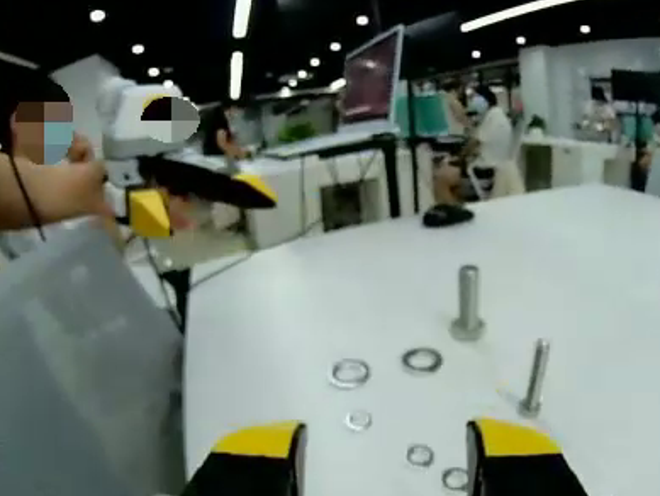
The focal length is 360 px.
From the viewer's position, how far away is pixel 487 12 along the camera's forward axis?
11.623 ft

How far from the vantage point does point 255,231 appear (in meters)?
2.54

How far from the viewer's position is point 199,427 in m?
0.24

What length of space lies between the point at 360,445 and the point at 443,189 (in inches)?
94.26

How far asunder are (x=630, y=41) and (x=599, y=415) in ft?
16.35

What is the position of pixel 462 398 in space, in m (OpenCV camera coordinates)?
(0.096, 0.111, 0.236)

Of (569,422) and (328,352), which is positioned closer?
(569,422)

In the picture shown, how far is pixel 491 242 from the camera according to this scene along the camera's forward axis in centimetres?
53.6

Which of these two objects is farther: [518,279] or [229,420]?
[518,279]

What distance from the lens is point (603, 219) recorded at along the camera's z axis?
58.0cm

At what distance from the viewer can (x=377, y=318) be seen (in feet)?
1.21

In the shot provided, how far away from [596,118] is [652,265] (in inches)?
145.56

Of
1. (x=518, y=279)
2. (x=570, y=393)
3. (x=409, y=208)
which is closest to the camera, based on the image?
(x=570, y=393)

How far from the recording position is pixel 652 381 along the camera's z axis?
0.615 feet

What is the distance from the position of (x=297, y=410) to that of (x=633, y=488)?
243mm

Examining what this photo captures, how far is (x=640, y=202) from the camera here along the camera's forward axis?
0.68m

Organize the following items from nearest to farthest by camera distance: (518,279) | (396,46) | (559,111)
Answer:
1. (518,279)
2. (396,46)
3. (559,111)

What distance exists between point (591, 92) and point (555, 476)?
475.0 centimetres

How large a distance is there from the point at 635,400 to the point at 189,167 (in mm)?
418

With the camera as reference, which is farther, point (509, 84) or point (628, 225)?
point (509, 84)

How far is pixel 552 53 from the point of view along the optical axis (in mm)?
3666

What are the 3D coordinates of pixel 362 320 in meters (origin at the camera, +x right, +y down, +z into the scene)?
(0.033, 0.075, 0.367)

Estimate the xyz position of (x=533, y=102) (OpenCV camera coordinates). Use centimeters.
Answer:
(265.2, -199.0, 396.8)
